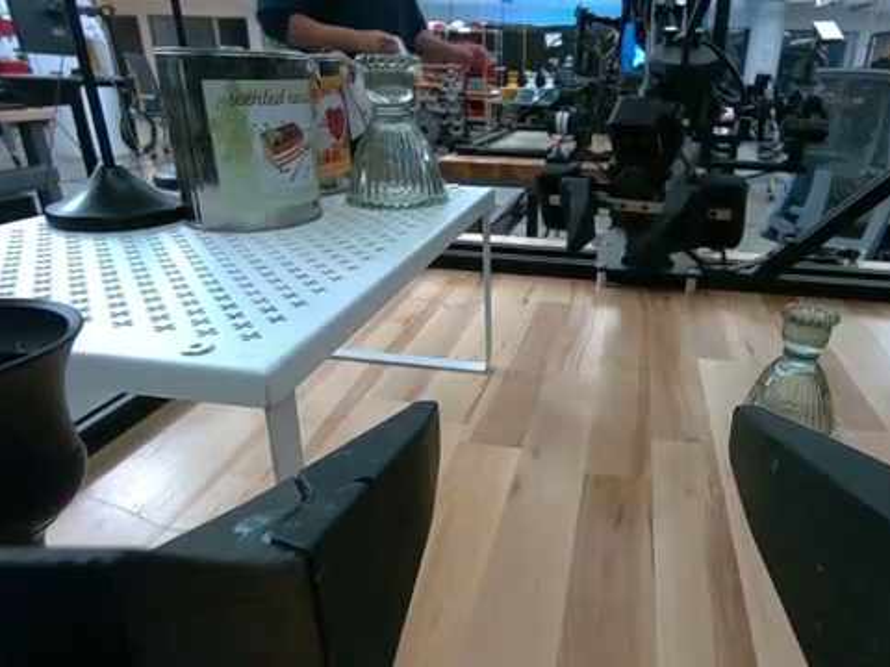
If the goal is to get the black candlestick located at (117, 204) farther from the photo's vertical midline, should I tap its left or right side?
Answer:
right
To grab the black candlestick, should the gripper move toward the left or right side of the image?
Answer:
left
